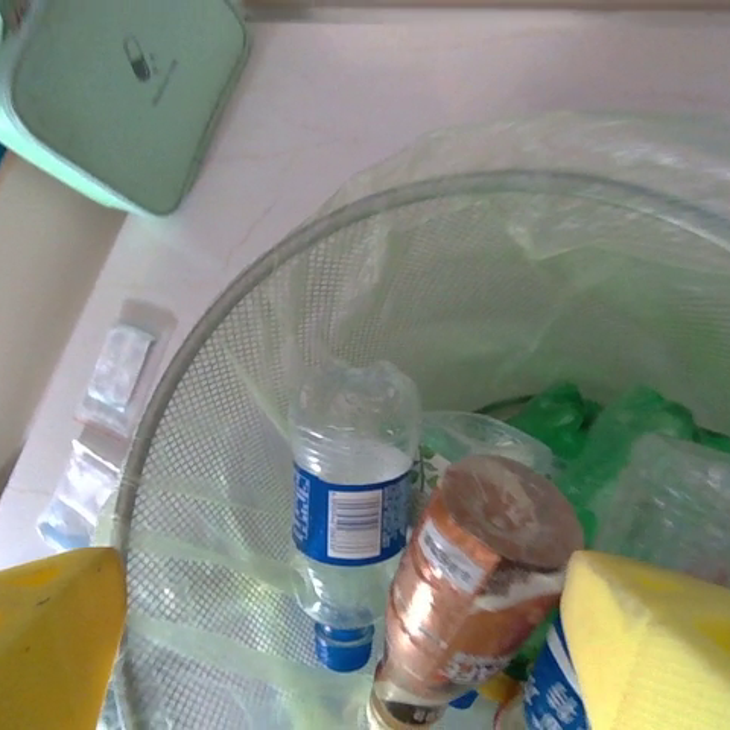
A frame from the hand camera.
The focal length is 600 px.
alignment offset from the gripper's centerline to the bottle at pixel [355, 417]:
right: 0.2 in / down: 2.8 in
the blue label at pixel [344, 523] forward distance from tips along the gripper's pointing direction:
5.5 in
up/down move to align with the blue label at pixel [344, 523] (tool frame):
down: 4.4 in
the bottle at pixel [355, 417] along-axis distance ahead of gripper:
6.4 in
